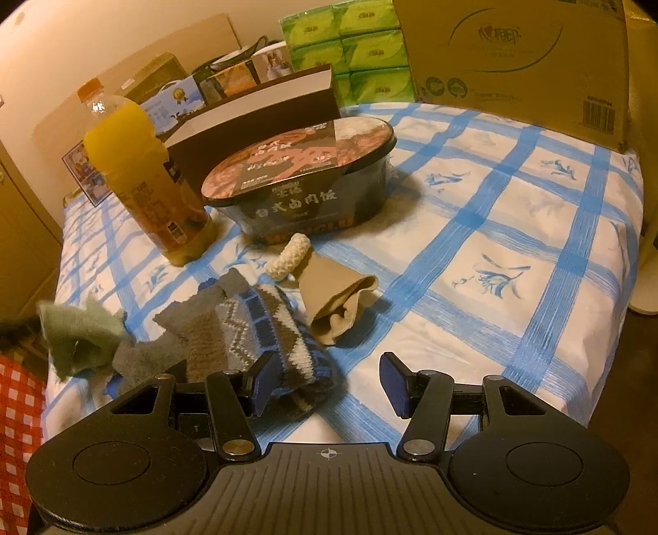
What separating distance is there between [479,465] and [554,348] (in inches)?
6.92

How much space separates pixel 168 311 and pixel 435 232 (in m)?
0.281

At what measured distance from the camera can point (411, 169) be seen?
35.9cm

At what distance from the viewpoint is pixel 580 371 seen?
15.4 centimetres

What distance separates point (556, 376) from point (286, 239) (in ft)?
0.925

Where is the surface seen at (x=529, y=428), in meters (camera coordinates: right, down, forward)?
(0.052, 0.037, 0.060)

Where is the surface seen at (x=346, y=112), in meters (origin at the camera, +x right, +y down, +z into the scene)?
(0.035, -0.352, 0.562)

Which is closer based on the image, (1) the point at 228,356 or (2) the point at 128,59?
(1) the point at 228,356

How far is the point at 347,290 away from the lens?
225 mm

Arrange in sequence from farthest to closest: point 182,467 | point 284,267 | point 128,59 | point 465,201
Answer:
point 128,59
point 465,201
point 284,267
point 182,467

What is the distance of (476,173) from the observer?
12.68 inches

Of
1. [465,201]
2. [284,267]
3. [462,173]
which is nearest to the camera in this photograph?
[284,267]

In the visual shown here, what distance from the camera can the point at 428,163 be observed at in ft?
1.185

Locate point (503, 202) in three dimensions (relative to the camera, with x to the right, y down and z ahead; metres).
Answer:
(0.185, -0.086, 0.279)

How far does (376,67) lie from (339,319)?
54.6cm

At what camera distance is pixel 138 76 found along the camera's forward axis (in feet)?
3.541

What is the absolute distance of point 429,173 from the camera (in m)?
0.346

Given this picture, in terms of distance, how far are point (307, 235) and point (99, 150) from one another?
265mm

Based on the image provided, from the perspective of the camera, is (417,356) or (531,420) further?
(417,356)

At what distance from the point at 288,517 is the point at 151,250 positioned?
1.588 feet

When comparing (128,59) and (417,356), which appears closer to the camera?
(417,356)

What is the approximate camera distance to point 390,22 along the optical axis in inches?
16.32

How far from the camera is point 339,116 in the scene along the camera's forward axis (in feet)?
1.164
